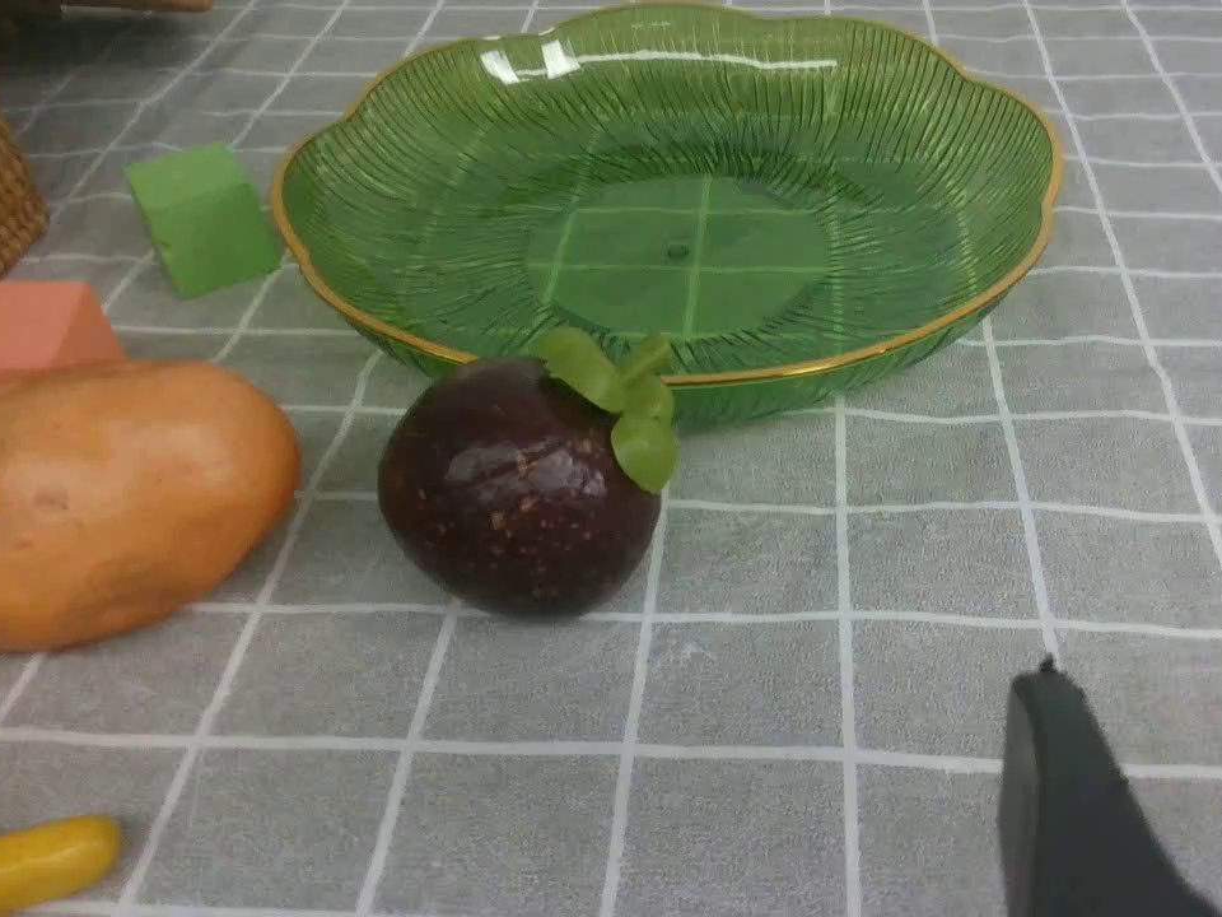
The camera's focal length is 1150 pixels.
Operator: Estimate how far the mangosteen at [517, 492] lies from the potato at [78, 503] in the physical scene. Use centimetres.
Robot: 9.4 centimetres
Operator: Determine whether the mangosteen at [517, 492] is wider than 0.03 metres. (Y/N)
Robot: Y
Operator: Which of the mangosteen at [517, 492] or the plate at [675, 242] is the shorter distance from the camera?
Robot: The mangosteen
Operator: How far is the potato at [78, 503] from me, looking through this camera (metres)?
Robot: 0.249 metres
